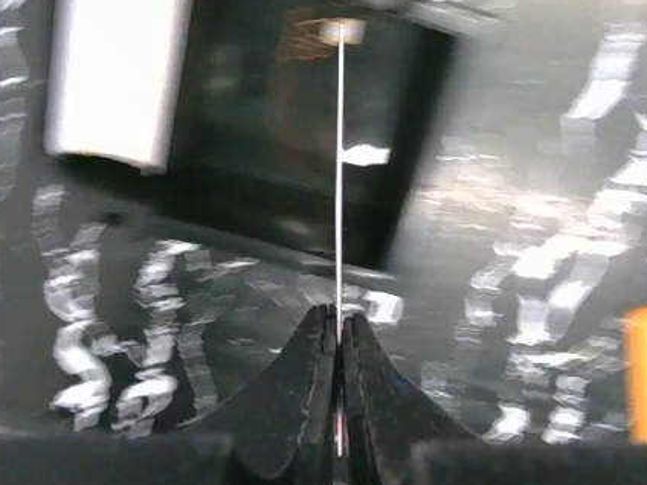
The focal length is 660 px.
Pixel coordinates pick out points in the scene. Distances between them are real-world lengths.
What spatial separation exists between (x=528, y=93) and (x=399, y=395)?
0.268 metres

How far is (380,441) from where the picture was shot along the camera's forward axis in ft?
0.250

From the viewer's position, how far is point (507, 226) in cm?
35.6

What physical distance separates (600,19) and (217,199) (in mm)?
202

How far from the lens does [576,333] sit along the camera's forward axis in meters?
0.383

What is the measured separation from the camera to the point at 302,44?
0.318 meters

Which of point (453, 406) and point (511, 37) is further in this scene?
point (453, 406)

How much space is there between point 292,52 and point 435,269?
14.0 centimetres

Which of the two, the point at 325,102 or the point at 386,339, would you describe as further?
the point at 386,339

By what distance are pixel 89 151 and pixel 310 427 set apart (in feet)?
0.788

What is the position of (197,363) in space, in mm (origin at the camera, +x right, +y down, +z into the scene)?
(-74, 72, 397)

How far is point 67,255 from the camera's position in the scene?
36.8 centimetres

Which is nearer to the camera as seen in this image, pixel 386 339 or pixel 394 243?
pixel 394 243

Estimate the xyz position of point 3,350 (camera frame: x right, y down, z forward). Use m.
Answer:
(-0.188, 0.064, 0.395)

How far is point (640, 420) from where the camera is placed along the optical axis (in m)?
0.397

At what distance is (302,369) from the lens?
0.105 m

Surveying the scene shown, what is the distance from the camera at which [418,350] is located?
0.389 m
